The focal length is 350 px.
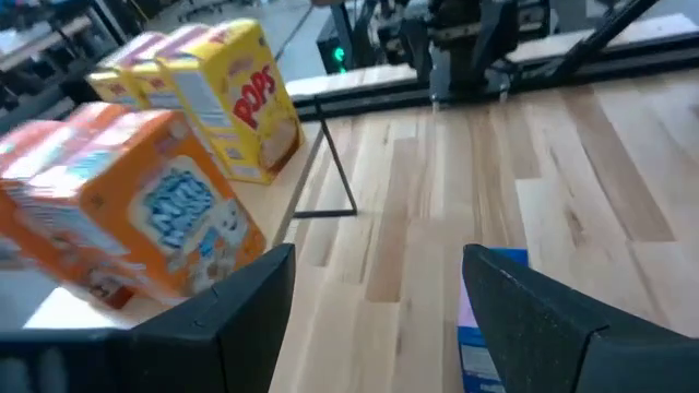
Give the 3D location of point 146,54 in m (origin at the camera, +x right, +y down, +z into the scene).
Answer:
(-0.166, -0.118, 0.284)

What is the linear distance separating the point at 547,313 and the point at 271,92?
0.286m

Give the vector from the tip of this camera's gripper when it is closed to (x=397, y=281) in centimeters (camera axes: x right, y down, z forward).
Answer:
(4.0, 7.0, 28.0)

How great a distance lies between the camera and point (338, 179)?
1.775ft

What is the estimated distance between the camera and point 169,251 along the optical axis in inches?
7.68

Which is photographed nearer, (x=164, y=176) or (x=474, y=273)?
(x=474, y=273)

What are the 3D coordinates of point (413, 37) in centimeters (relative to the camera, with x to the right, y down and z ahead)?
(6.8, -17.9, 39.0)

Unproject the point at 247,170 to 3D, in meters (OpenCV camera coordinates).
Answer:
(-0.095, -0.026, 0.321)

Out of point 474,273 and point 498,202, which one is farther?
point 498,202

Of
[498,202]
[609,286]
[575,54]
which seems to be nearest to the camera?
[609,286]

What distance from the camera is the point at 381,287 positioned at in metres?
0.389

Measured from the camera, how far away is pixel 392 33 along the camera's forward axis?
0.415 metres

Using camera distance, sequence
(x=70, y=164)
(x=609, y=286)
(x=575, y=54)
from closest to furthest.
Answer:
1. (x=70, y=164)
2. (x=609, y=286)
3. (x=575, y=54)

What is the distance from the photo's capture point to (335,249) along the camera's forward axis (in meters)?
0.445

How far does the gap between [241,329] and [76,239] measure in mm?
201

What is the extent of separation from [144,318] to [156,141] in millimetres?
140

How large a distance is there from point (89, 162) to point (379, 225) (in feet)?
1.090

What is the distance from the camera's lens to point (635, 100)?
0.491m

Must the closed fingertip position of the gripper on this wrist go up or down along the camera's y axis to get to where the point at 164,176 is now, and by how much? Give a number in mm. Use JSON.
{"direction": "up", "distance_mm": 32}

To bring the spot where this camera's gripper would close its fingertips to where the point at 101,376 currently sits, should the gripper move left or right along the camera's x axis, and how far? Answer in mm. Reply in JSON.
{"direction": "left", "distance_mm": 37}

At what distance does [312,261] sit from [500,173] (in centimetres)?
26.9

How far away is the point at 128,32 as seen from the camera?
12.874 feet

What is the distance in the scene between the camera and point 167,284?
20.0 cm

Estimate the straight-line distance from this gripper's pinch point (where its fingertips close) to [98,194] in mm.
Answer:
138

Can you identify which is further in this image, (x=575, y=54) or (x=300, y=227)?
(x=575, y=54)

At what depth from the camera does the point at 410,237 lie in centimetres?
42.8

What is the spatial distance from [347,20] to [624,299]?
1626 mm
